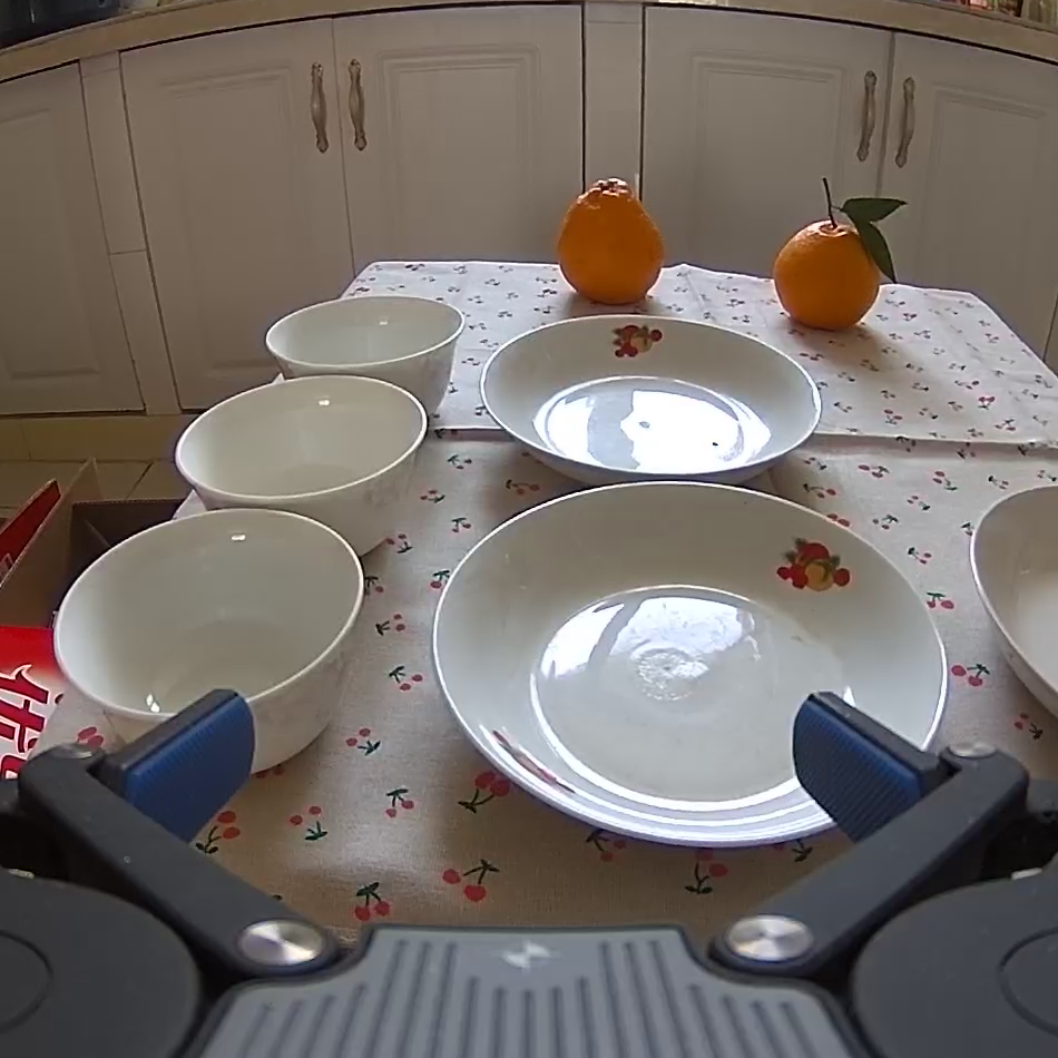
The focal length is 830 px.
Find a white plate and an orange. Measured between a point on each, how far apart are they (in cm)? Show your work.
White plate: at (636, 640), depth: about 31.8 cm
Orange: at (611, 248), depth: about 59.7 cm
Difference across the image: about 24.3 cm
Depth difference = 59.7 - 31.8 = 27.9 cm
Straight-line distance = sqrt(difference across the image^2 + depth difference^2) = sqrt(24.3^2 + 27.9^2) = 37.0 cm
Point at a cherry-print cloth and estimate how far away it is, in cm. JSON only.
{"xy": [389, 822], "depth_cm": 25.3}
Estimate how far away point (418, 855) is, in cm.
24.2
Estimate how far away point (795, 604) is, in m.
0.33
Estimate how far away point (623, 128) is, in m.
1.16
